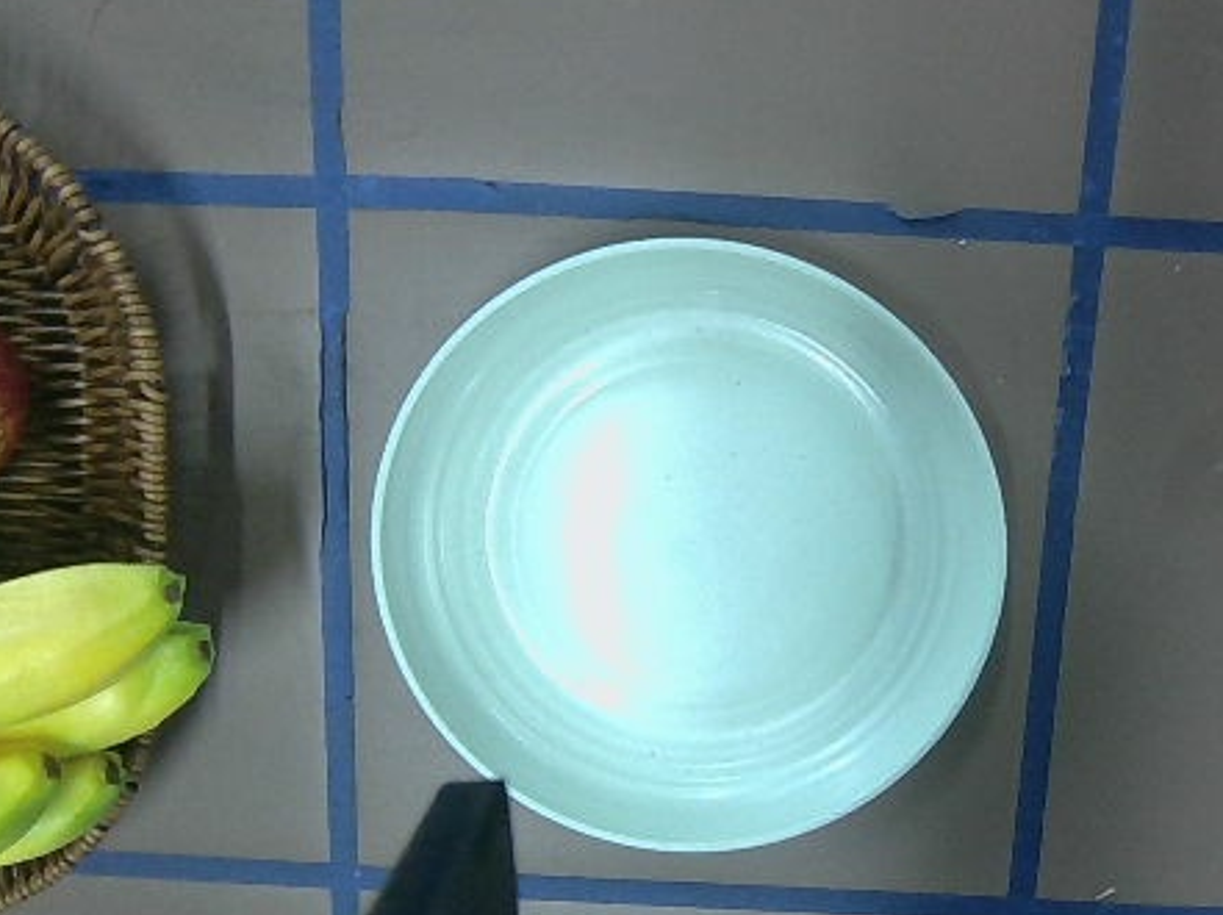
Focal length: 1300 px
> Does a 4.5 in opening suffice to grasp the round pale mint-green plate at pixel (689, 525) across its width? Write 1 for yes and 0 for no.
0
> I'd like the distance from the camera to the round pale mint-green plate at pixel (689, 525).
about 16.6 in
